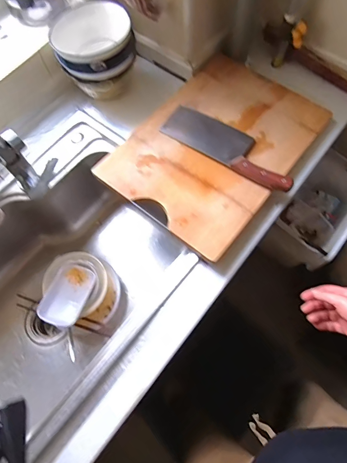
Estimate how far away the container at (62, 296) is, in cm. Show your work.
Edges: (81, 266), (51, 325)
Real size ≈ 14.9 cm
Size in the image = √((81 - 51)² + (325 - 266)²) = 66 px
Focal length ≈ 330 px
Depth = focal length × real size / size in the image = 330 × 14.9 / 66 = 74.5 cm
